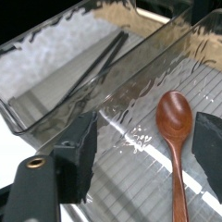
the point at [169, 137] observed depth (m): 0.212
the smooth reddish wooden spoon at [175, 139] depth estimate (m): 0.208
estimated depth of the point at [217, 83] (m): 0.255
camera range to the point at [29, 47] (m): 0.301
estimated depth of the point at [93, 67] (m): 0.327
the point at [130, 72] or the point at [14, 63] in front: point at [130, 72]
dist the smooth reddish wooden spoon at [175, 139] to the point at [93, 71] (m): 0.175
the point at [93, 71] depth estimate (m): 0.322
